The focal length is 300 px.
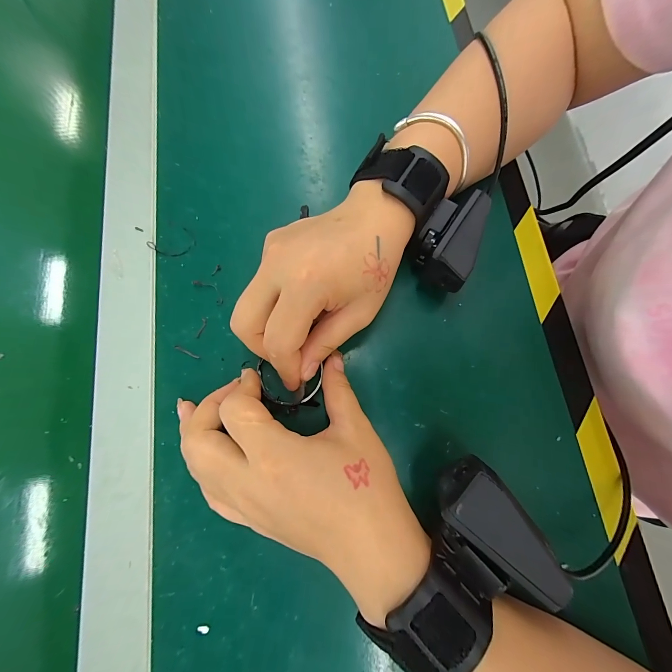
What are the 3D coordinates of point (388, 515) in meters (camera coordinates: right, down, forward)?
(0.025, 0.085, 0.142)

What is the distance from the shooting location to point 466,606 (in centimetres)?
12.9

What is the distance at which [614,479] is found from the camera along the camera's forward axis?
0.20 metres

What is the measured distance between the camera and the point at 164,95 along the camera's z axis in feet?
0.86

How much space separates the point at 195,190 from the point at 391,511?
0.27 meters

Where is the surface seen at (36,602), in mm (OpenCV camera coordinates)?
(-382, 339, 380)

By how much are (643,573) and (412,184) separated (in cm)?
27.4

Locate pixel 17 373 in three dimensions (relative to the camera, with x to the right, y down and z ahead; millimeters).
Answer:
(-824, 98, 774)

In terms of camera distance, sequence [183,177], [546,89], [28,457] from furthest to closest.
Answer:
[28,457]
[183,177]
[546,89]

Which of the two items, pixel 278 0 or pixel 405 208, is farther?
pixel 278 0

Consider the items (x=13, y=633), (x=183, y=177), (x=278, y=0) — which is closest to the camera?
(x=183, y=177)

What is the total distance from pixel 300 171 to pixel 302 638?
0.33 m

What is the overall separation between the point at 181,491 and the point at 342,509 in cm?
11.9

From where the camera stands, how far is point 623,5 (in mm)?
163

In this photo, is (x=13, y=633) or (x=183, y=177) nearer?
(x=183, y=177)

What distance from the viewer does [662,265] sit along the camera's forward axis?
14.9cm

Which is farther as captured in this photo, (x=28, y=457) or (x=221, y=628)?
(x=28, y=457)

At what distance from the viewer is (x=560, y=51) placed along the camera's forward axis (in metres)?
0.20

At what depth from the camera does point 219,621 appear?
175 mm

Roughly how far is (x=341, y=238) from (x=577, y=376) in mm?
203

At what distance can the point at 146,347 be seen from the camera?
0.704 ft

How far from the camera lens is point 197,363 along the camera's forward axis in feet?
0.69

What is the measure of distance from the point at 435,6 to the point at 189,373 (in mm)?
417
